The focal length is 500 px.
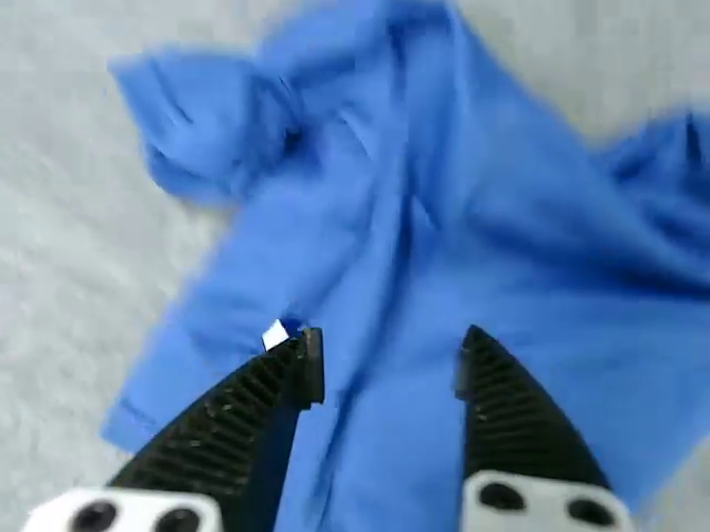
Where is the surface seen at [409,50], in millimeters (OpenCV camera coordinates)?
(32, -100, 242)

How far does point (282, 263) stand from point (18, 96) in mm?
148

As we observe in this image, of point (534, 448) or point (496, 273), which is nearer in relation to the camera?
point (534, 448)

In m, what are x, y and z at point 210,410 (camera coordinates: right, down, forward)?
(-0.025, 0.029, 0.097)

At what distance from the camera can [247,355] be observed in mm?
234

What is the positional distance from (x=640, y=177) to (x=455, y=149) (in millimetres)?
87

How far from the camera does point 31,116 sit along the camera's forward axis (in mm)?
241

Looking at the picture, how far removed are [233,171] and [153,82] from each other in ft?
0.183

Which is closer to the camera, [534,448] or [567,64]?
[534,448]

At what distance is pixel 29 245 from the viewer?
23.9cm

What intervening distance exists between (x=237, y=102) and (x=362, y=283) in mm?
103

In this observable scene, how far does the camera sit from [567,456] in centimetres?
8.5

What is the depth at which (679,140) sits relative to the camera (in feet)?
0.767

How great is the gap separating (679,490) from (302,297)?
7.82 inches

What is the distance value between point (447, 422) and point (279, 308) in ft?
0.311

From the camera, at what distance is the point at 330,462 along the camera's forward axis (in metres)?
0.236

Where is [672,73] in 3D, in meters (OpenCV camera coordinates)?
(0.154, -0.087, 0.236)

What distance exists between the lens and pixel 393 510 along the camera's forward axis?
0.775 feet

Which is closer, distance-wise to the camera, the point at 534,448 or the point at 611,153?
the point at 534,448

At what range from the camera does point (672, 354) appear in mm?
233

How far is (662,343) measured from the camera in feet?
0.766
